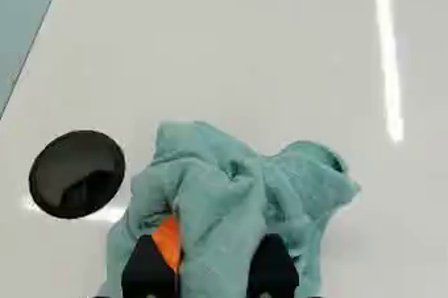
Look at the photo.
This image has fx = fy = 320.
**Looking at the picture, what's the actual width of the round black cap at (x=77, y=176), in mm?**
90

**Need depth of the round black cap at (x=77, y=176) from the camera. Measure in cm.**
28.9

